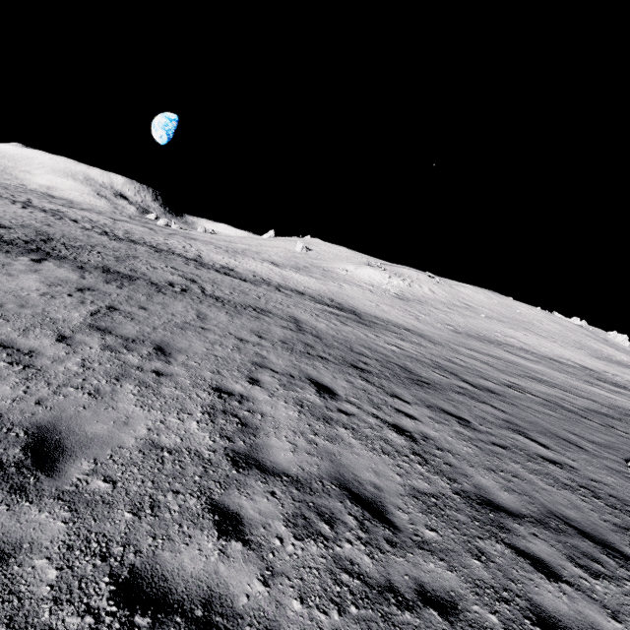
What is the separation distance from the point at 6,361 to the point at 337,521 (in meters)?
6.01

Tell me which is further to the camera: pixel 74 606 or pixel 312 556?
pixel 312 556

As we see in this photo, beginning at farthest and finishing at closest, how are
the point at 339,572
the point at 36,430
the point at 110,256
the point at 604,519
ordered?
the point at 110,256, the point at 604,519, the point at 36,430, the point at 339,572

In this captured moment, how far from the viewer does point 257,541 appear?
3350 millimetres

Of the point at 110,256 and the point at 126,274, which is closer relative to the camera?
the point at 126,274

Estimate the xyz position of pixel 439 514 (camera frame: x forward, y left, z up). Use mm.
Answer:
(4676, -1848, -2959)

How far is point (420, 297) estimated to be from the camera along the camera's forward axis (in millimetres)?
48625

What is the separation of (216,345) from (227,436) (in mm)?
4580

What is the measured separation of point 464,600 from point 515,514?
2.62m

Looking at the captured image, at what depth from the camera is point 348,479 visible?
193 inches

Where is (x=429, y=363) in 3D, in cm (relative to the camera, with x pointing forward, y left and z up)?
(1565, -570, -242)

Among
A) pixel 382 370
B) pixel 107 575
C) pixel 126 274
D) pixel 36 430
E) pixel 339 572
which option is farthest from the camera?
pixel 126 274

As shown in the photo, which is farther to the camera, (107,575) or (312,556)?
(312,556)

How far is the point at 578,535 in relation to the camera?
5.16 meters

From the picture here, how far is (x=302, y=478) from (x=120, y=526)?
2.32m

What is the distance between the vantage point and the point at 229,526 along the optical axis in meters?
3.45

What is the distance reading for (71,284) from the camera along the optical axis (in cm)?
1104

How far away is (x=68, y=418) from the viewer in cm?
445

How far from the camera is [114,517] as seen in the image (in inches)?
125

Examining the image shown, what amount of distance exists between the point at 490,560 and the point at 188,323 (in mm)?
9702

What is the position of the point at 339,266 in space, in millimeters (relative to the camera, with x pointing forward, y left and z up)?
(58500, -4479, 9049)

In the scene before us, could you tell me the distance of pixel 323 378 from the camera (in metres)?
9.12

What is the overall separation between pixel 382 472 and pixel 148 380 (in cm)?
468
